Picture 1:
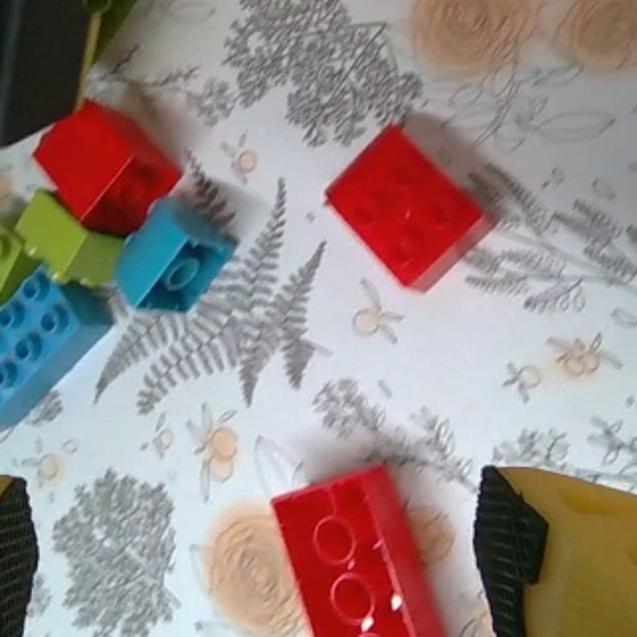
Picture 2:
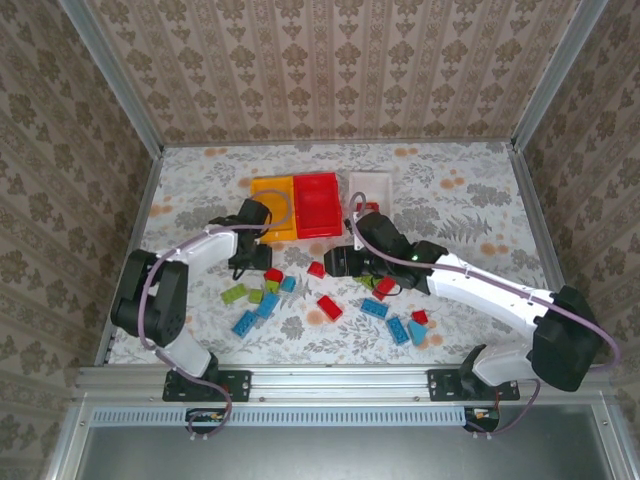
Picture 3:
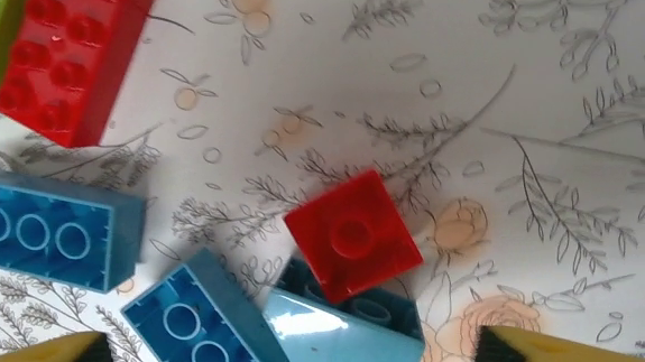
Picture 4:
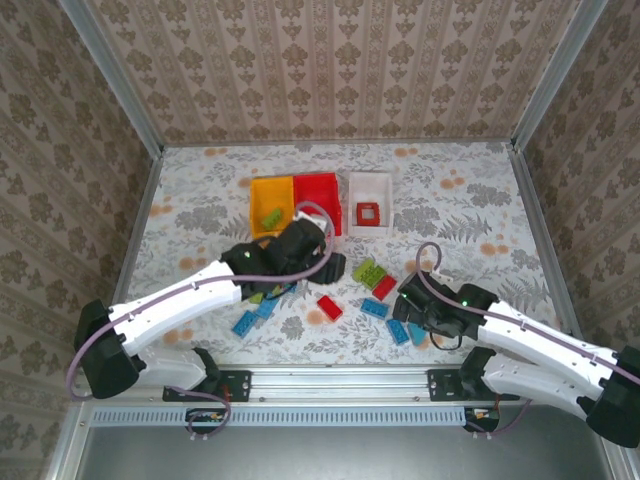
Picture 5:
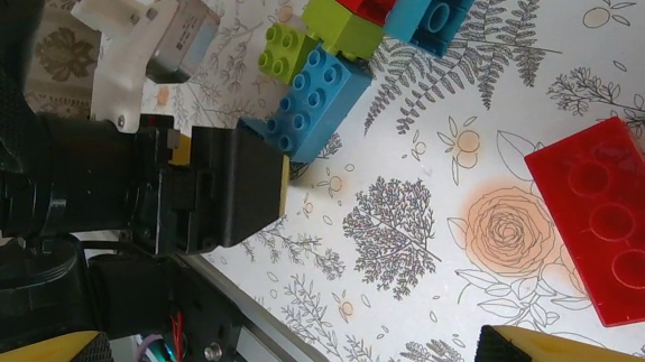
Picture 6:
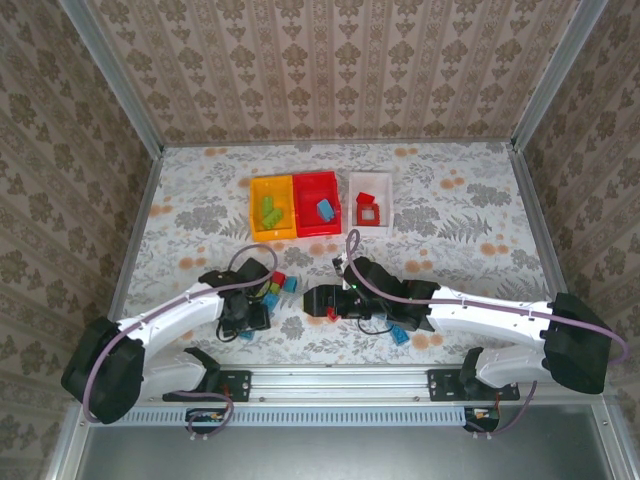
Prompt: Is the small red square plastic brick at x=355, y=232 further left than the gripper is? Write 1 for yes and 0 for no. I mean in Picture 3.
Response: 0

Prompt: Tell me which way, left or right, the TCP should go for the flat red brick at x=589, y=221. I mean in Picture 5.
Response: Confirmed: right.

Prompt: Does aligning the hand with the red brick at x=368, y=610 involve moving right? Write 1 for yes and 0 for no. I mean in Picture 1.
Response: 1

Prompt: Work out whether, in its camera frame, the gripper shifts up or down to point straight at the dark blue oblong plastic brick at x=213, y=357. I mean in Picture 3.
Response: It's down.

